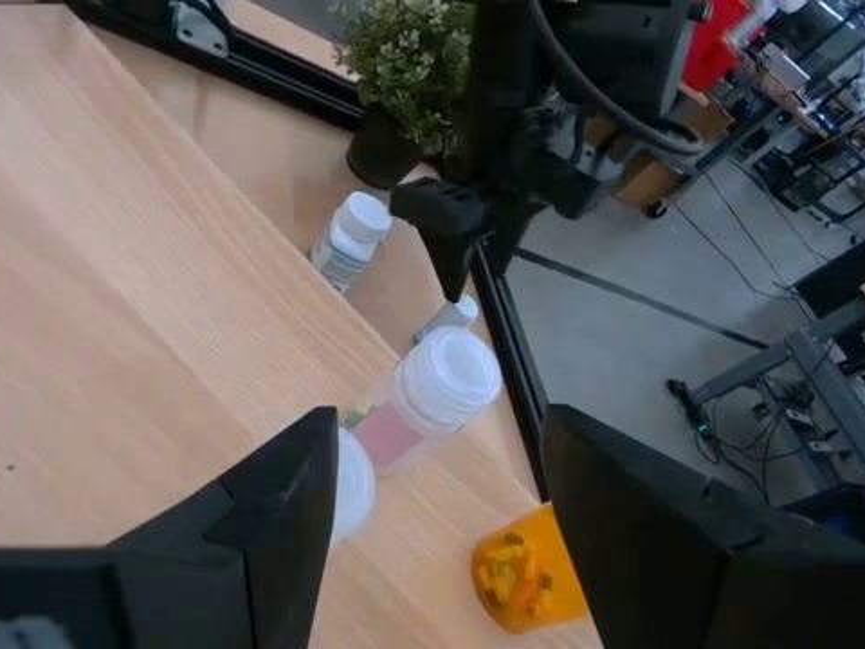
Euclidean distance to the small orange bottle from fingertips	5 inches
